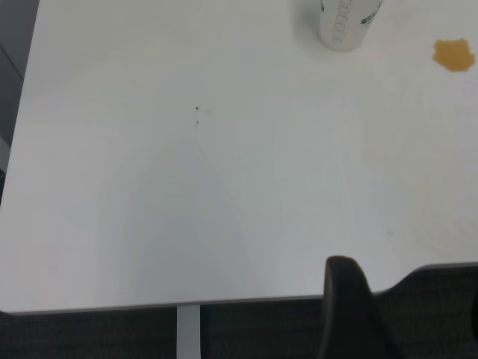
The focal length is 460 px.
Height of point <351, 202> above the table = 0.0cm
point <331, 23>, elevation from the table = 4.6cm
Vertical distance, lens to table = 46.3cm
